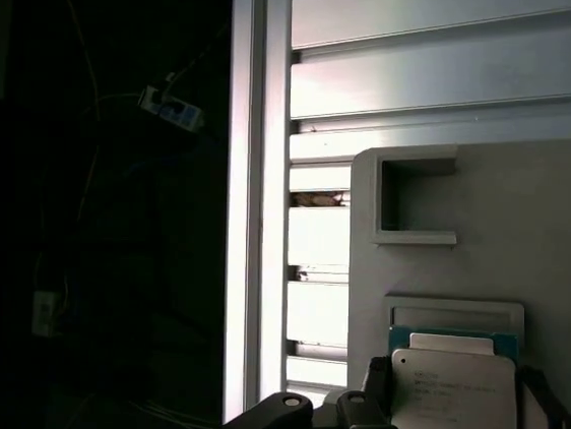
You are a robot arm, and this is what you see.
Q: quick q: the surface at (182, 400) farther from cam than the ribbed metal table at pixel (455, 76)? Write 1 for yes and 0 for no.
A: 1
Q: Checking: how far is the grey tray at pixel (535, 207) from my camera right now?
A: 16.9 cm
Q: Report the depth value at the cpu at pixel (452, 402).
A: 13.8 cm
